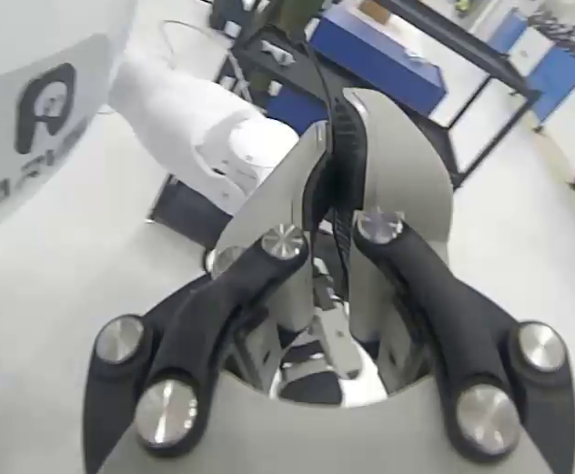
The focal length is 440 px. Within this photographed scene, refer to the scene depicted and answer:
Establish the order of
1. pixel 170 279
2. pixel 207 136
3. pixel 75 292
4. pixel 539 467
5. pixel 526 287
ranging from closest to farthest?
pixel 539 467, pixel 207 136, pixel 75 292, pixel 170 279, pixel 526 287

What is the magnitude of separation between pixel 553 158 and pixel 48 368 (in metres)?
5.744

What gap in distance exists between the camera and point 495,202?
11.885 ft

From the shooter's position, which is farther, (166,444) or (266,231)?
(266,231)

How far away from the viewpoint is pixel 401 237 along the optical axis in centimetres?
8.7

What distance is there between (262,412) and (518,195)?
14.776 feet

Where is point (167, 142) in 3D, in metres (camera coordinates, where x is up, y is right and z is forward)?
(0.104, -0.132, 0.495)

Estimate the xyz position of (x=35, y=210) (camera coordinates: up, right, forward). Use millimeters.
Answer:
(82, -845, 1530)

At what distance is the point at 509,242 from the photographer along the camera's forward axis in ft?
10.646

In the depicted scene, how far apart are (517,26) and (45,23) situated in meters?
6.201

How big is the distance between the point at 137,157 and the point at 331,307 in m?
1.753

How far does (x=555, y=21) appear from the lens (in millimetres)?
5547

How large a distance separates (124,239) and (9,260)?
364 millimetres

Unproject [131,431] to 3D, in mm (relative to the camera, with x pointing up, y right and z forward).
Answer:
(-26, -21, 68)

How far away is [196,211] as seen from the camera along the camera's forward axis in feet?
5.717

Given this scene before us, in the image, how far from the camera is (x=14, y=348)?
4.127 ft

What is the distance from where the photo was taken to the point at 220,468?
0.065 metres

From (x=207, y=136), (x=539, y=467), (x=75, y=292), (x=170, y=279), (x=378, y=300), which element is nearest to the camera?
(x=539, y=467)

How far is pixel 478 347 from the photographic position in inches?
2.81

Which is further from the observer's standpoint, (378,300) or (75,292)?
(75,292)

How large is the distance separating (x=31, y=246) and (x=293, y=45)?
1089 mm

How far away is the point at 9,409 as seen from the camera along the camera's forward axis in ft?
3.848

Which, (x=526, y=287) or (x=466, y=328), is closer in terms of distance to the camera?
(x=466, y=328)
